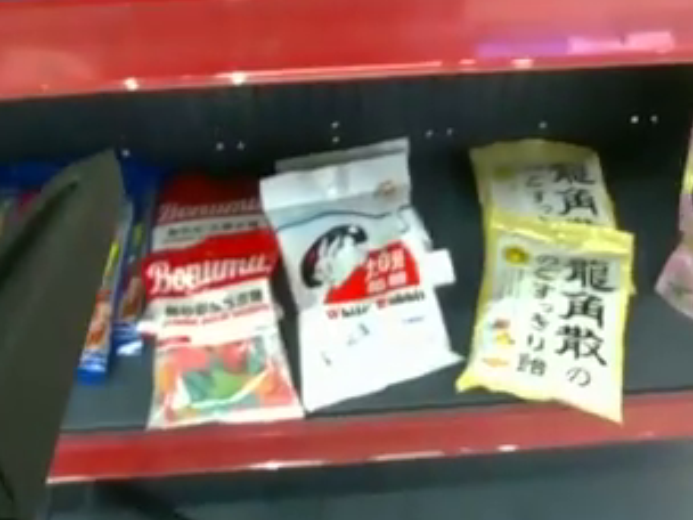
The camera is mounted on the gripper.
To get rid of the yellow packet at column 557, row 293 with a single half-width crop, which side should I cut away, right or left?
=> right
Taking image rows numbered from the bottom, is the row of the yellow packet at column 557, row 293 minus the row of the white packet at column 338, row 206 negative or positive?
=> negative
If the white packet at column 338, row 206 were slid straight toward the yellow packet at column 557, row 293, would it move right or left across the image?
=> right
